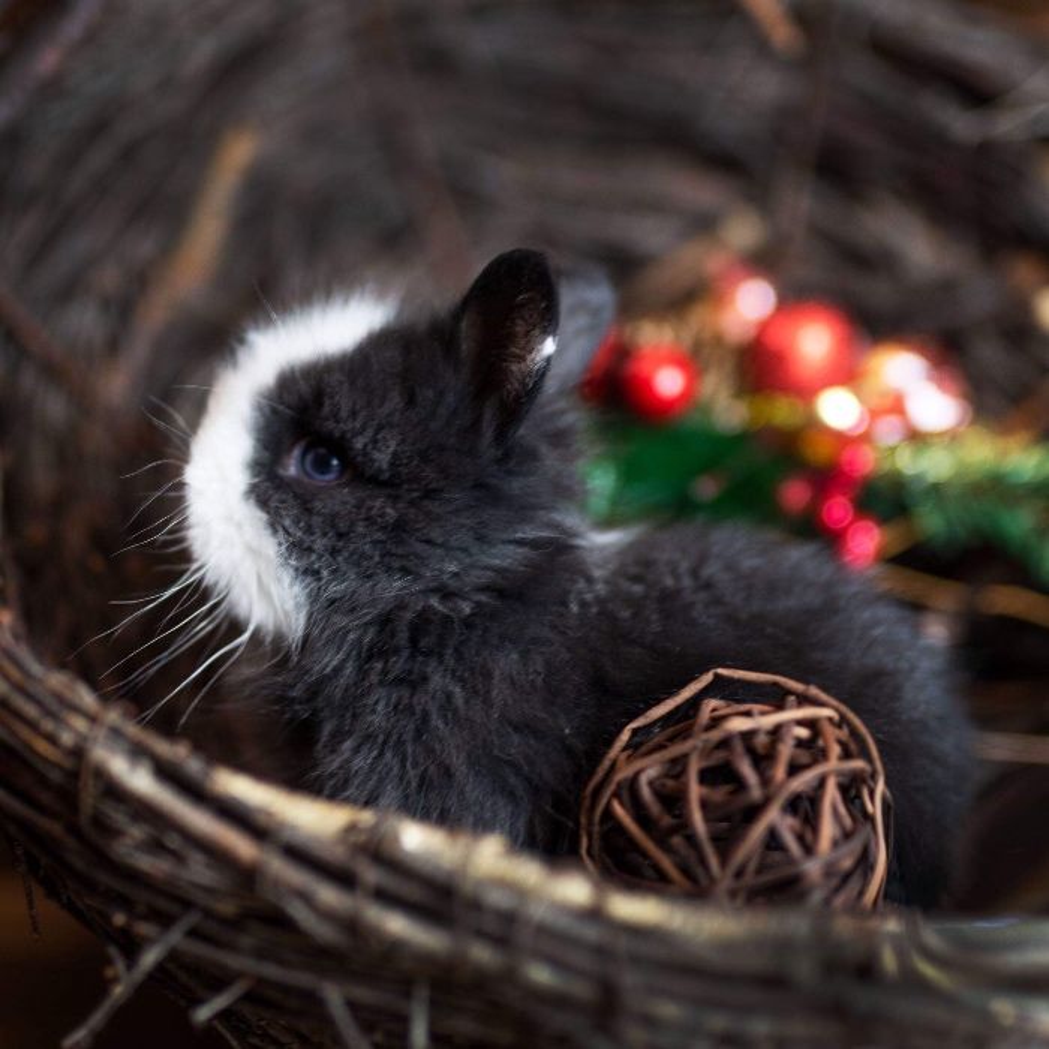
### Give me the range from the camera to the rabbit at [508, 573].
33.5 centimeters

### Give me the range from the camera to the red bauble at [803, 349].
47.7 centimeters

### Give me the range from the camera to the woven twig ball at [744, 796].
28.7 centimeters

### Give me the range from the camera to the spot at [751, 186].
54.3 centimeters

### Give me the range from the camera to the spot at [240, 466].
33.9 centimeters

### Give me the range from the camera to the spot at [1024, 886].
38.3 centimeters

